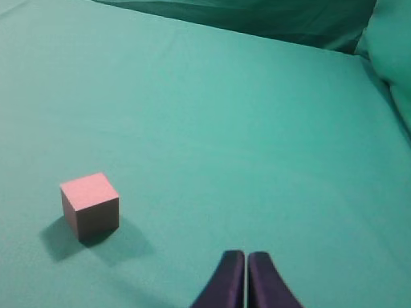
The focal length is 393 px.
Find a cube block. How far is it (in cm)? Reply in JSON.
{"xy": [90, 204], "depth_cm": 26.1}
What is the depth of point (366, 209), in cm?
34.8
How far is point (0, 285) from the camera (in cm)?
24.2
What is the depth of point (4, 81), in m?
0.43
